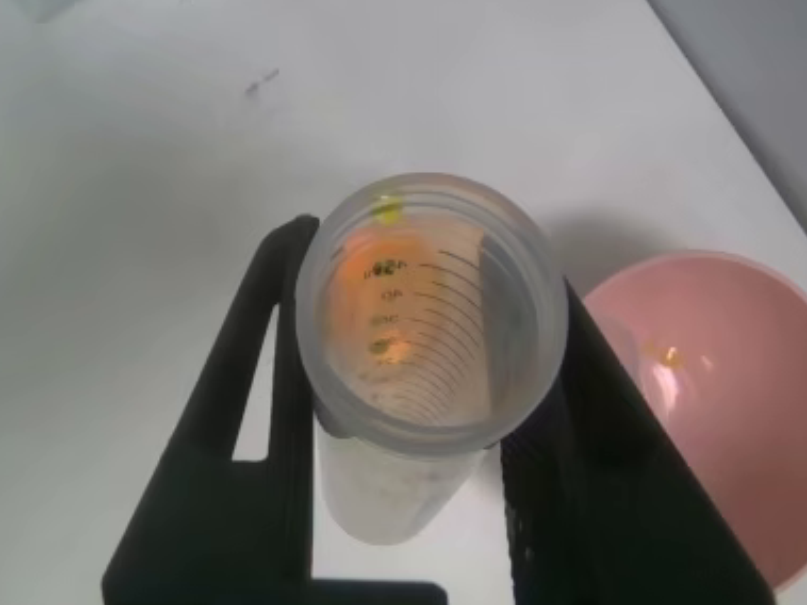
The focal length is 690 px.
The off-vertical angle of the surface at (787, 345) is 23 deg.
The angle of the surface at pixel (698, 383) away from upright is 57 deg.
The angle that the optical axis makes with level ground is 78 deg.
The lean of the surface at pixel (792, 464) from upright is 20 deg.
